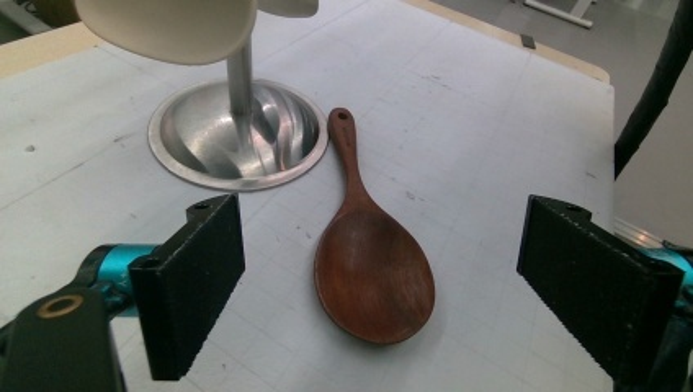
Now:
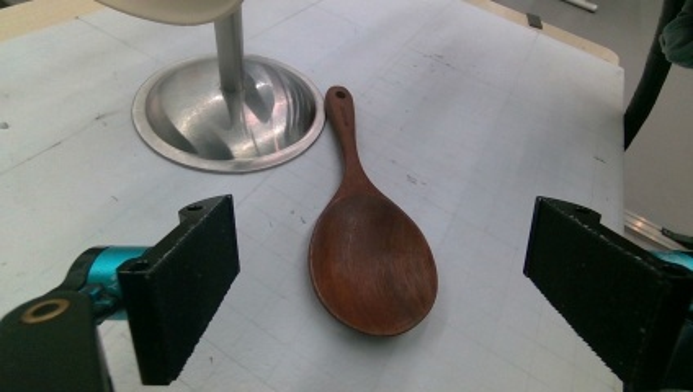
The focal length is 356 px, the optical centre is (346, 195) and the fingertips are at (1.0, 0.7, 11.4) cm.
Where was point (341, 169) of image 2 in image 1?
[343, 187]
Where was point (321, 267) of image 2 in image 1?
[325, 279]
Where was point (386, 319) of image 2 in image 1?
[387, 328]
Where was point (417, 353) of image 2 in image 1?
[417, 360]
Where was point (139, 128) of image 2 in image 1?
[154, 149]
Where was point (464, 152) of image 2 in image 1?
[461, 169]
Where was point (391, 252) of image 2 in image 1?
[391, 265]
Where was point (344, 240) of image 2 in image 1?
[347, 254]
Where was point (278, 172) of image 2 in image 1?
[284, 189]
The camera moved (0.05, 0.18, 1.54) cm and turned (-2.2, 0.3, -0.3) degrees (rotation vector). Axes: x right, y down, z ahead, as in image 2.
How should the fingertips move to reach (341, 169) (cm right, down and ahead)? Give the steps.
Match in image 1: (343, 187)
Lens distortion: small
Without the rotation = (343, 187) rotated by (2.2, -0.3, 0.3) degrees = (341, 173)
Shift in y = 173 - 169 = 4 px, too small to triangulate
Estimated depth: about 26.6 cm
Right of the camera = (x - centre x) * depth / focal length = (341 - 346) * 26.6 / 356 = -0.4 cm
Down from the camera = (y - centre y) * depth / focal length = (169 - 195) * 26.6 / 356 = -1.9 cm
Offset = (right, down, depth) - fingertips = (-0.4, -1.9, 26.6) - (1.0, 0.7, 11.4) = (-1.4, -2.6, 15.2) cm
Between the fingers? no
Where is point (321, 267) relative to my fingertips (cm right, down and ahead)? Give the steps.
Match in image 1: (325, 279)
Lens distortion: small
Without the rotation = (325, 279) rotated by (2.2, -0.3, 0.3) degrees = (323, 265)
Shift in x = 323 - 321 = 2 px, too small to triangulate
Estimated depth: about 19.9 cm
Right of the camera = (x - centre x) * depth / focal length = (321 - 346) * 19.9 / 356 = -1.4 cm
Down from the camera = (y - centre y) * depth / focal length = (267 - 195) * 19.9 / 356 = 4.0 cm
Offset = (right, down, depth) - fingertips = (-1.4, 4.0, 19.9) - (1.0, 0.7, 11.4) = (-2.4, 3.3, 8.5) cm
Between the fingers? no
